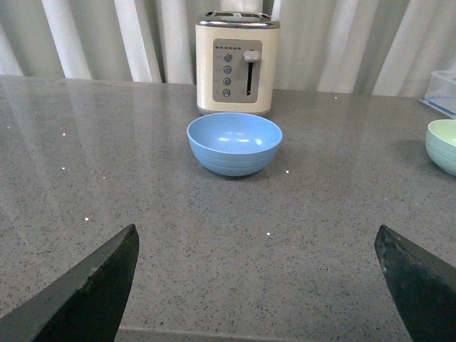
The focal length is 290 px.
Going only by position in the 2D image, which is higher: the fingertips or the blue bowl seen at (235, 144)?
The blue bowl seen at (235, 144) is higher in the 2D image.

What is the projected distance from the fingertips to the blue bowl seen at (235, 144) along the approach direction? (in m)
About 0.357 m along the axis.

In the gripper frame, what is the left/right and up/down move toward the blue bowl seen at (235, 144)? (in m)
Go 0.005 m to the right and 0.122 m down.

